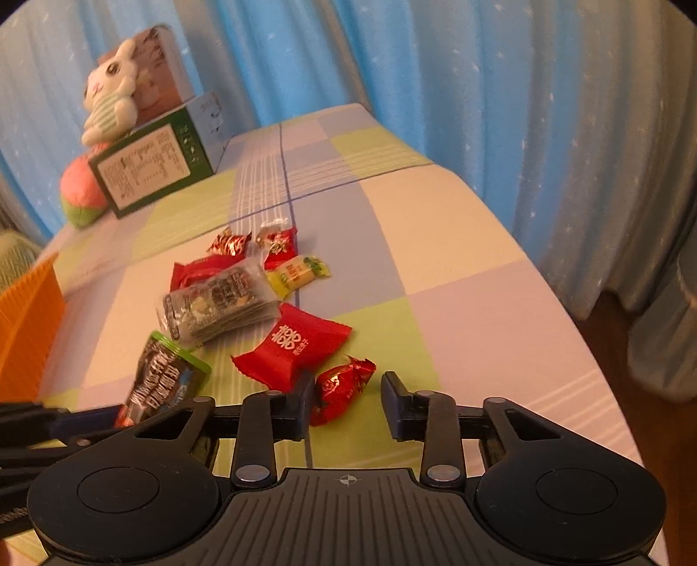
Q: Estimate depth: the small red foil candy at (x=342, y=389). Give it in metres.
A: 0.162 m
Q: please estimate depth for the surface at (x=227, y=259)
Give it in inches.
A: 10.1 in
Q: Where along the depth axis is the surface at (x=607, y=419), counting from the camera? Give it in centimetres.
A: 12.5 cm
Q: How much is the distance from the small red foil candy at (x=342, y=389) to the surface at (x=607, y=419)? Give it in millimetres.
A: 148 mm
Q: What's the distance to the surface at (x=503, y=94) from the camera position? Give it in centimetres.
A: 57.5 cm
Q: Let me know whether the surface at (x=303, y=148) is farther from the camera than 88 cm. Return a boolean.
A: False
